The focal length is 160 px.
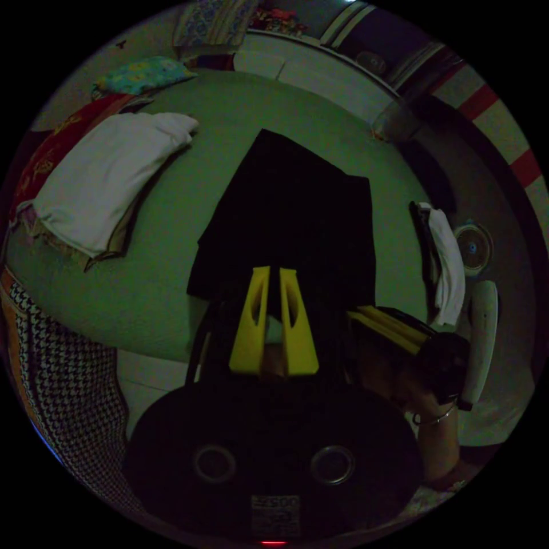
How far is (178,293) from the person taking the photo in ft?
0.634

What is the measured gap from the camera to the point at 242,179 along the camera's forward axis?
24.9 cm

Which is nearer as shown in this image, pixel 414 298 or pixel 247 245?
pixel 247 245

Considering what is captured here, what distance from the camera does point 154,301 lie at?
0.589 feet

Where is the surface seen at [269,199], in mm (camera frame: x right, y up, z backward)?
(-16, 138, -259)

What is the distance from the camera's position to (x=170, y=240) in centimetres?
19.9

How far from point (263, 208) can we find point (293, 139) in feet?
0.861

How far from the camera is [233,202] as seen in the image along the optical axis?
23.8 cm

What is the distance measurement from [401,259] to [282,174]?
37.5cm

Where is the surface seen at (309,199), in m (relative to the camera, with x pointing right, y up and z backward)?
(0.061, 0.154, -0.288)

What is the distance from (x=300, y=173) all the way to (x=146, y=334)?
39.6 cm

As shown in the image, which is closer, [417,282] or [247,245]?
[247,245]

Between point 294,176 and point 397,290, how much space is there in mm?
355

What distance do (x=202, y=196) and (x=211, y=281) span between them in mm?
141

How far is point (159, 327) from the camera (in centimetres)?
17.6

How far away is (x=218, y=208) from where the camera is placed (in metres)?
0.229

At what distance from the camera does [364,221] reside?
321 millimetres

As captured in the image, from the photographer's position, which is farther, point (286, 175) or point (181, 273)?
point (286, 175)

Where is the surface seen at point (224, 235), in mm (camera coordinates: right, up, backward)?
(-80, 64, -226)

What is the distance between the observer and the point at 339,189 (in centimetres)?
31.9

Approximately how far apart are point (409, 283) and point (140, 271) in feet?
1.937
